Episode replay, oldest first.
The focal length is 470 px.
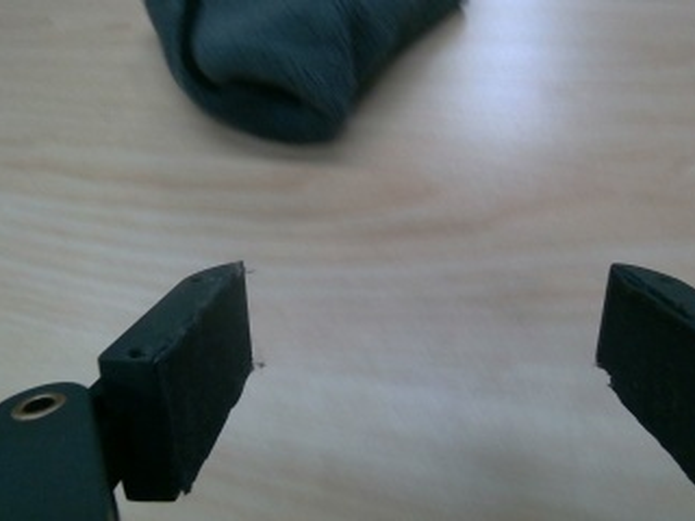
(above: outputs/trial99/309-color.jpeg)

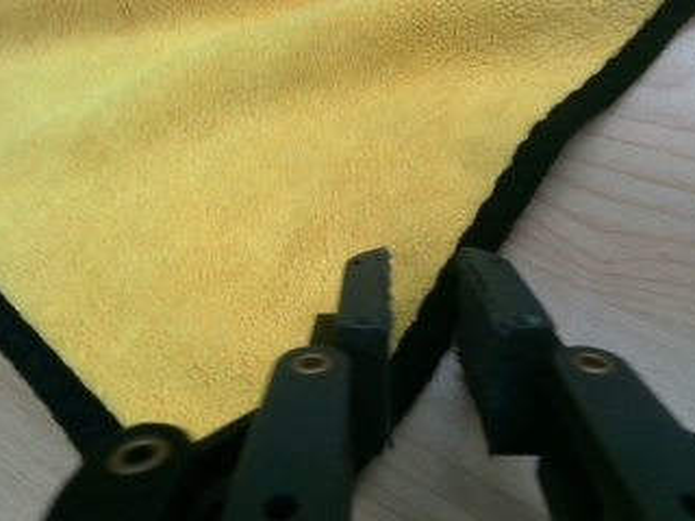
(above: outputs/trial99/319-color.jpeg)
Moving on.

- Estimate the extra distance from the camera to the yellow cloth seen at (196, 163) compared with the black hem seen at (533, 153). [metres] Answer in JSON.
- {"value_m": 0.023}
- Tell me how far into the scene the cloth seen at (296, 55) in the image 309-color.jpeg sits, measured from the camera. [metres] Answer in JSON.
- {"value_m": 0.189}
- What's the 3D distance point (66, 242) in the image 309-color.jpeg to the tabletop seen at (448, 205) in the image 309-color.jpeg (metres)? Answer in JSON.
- {"value_m": 0.153}
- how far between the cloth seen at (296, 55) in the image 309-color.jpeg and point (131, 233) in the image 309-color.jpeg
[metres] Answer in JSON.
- {"value_m": 0.097}
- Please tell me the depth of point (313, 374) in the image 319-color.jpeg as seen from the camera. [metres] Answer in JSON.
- {"value_m": 0.069}
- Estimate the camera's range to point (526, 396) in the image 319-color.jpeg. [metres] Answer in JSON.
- {"value_m": 0.072}
